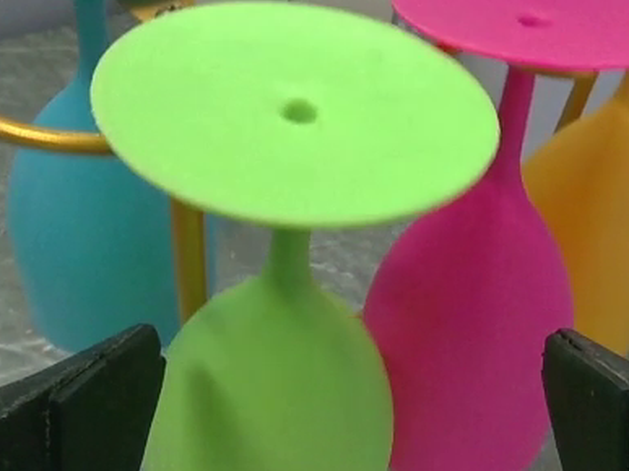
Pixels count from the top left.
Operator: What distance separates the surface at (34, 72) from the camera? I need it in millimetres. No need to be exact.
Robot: 667 mm
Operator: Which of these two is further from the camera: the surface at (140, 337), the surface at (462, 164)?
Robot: the surface at (140, 337)
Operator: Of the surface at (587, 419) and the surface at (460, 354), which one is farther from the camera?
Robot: the surface at (460, 354)
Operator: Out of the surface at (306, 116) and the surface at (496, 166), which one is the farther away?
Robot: the surface at (496, 166)
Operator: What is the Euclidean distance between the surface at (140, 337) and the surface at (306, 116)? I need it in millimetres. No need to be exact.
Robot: 59 mm
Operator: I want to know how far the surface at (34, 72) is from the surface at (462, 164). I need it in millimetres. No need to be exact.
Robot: 651 mm
